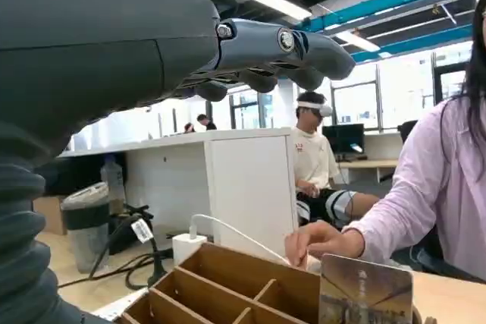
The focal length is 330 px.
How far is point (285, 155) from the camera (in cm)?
63.3
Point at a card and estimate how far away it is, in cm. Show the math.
Location: (365, 299)
Edge pixels: (319, 297), (412, 303)
Span in pixels = sqrt((412 - 319)**2 + (303 - 297)**2) = 93 px
Physical span ~ 5.3 cm
Distance = focal length * physical span / span in pixels = 330 * 5.3 / 93 = 18.8 cm
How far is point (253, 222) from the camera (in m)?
0.568
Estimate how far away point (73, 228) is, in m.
0.626
